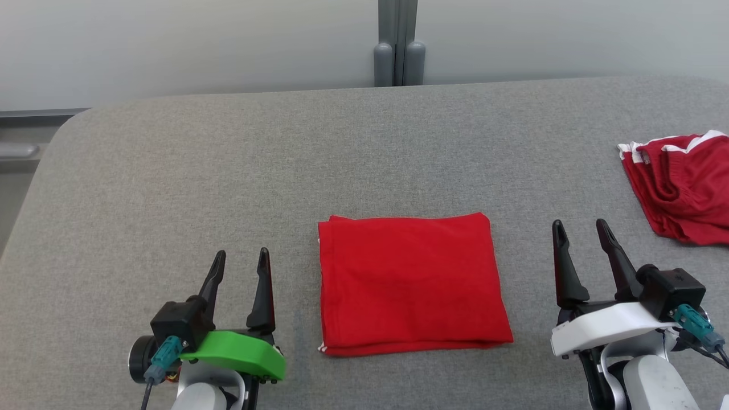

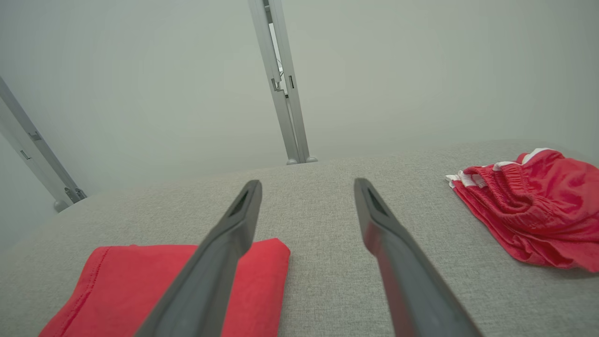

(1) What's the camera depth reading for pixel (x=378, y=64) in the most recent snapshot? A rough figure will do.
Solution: 24 in
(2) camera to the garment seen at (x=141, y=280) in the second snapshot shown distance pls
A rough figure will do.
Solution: 9 in
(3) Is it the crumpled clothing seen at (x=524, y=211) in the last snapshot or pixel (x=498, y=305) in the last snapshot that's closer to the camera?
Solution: pixel (x=498, y=305) in the last snapshot
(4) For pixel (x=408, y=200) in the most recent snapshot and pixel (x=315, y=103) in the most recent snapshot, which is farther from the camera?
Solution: pixel (x=315, y=103) in the most recent snapshot
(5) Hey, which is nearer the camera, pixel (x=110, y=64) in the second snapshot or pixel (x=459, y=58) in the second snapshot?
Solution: pixel (x=459, y=58) in the second snapshot
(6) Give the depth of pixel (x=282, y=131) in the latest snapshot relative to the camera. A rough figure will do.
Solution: 29 in
